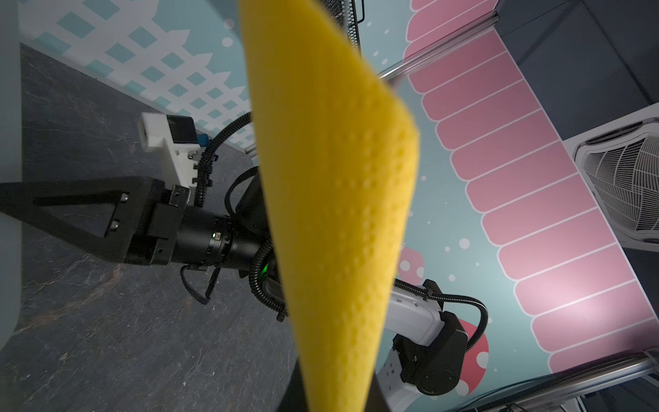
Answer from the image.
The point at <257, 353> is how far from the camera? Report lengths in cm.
47.3 cm, roughly.
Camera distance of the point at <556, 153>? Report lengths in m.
Looks like 0.700 m.
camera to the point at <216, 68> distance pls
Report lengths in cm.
About 51.2 cm from the camera.
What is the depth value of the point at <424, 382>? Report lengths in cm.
30.2 cm.
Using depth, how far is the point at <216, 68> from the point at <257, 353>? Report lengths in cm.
Estimated: 57.8 cm.
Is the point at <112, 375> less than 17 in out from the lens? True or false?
true
